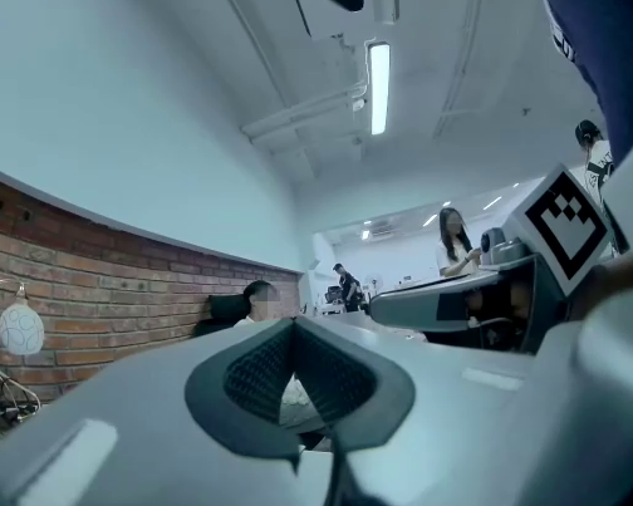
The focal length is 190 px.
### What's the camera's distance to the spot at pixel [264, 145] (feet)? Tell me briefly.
Looks like 7.2 ft.

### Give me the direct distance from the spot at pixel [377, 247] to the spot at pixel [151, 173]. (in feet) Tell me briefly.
It's about 19.3 ft.

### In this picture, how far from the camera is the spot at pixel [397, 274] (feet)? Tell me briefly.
I'd say 18.7 ft.

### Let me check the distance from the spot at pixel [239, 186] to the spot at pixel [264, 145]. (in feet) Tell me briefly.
About 3.7 ft.

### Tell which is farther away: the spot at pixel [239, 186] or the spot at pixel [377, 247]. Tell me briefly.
The spot at pixel [377, 247] sits farther back.

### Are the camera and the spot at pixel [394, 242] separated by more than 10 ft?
yes

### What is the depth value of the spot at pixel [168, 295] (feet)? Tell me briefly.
The camera is 2.7 ft from the spot at pixel [168, 295].

